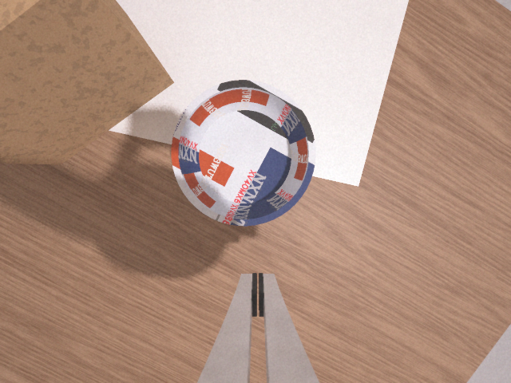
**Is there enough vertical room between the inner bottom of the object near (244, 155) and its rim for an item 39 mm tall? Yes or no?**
no

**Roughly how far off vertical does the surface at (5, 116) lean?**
0 deg

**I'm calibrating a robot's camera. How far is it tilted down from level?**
84 deg

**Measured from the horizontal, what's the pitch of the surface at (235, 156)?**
0 deg

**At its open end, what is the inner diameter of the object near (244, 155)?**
85 mm

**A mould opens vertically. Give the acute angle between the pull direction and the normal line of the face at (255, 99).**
76 deg

